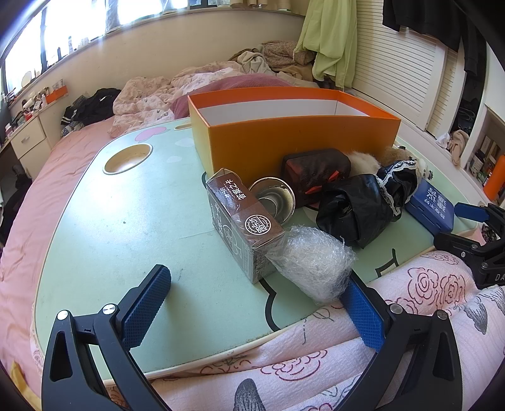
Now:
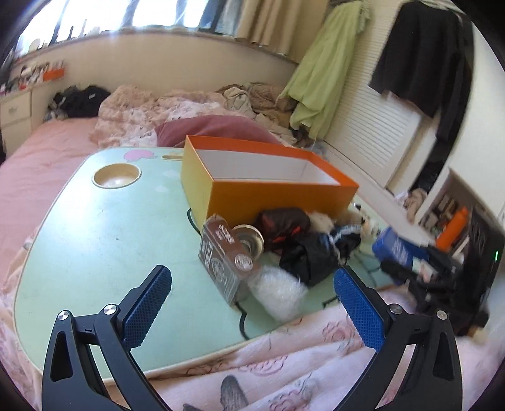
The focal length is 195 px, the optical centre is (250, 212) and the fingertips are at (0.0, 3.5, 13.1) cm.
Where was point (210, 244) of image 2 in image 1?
[216, 207]
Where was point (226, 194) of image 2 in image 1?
[231, 141]
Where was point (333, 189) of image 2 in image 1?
[372, 122]
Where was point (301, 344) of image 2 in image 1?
[346, 334]
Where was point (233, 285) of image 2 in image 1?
[248, 258]
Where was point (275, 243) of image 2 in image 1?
[309, 195]
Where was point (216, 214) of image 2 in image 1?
[224, 169]
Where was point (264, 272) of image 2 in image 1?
[290, 237]
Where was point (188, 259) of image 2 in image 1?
[201, 231]
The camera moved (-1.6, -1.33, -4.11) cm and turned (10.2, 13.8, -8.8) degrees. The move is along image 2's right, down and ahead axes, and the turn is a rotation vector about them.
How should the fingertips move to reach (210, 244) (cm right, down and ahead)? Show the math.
In image 1: (216, 207)
Lens distortion: small
Corrected for the turn = (216, 207) rotated by (-10.2, -13.8, 8.8) degrees = (162, 233)
Disparity in x = 162 - 210 = -48 px
Pixels from centre = 162 - 250 = -88 px
Depth = (focal length * move right - pixels from centre * move ahead) / disparity = (195 * (-1.6) - (-88) * (-4.11)) / (-48) = (-312 - 361.68) / (-48) = -673.68 / (-48) = 14.0 cm
Right of the camera ≈ -3.0 cm
Down from the camera ≈ 2.4 cm
From the fingertips = (right, down, depth) - fingertips = (-3.0, 2.4, 14.0) - (0.0, 3.5, 13.1) = (-3.0, -1.1, 0.9) cm
Is that point where the fingertips would close? maybe
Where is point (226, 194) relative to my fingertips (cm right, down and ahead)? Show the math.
In image 1: (231, 141)
Lens distortion: small
Corrected for the turn = (231, 141) rotated by (-10.2, -13.8, 8.8) degrees = (192, 170)
Disparity in x = 192 - 226 = -34 px
Pixels from centre = 192 - 250 = -58 px
Depth = (focal length * move right - pixels from centre * move ahead) / disparity = (195 * (-1.6) - (-58) * (-4.11)) / (-34) = (-312 - 238.38) / (-34) = -550.38 / (-34) = 16.2 cm
Right of the camera = (x - centre x) * depth / focal length = (226 - 250) * 16.2 / 195 = -2.0 cm
Down from the camera = (y - centre y) * depth / focal length = (194 - 212) * 16.2 / 195 = -1.5 cm
From the fingertips = (right, down, depth) - fingertips = (-2.0, -1.5, 16.2) - (0.0, 3.5, 13.1) = (-2.0, -5.0, 3.1) cm
Is that point where the fingertips would close? no
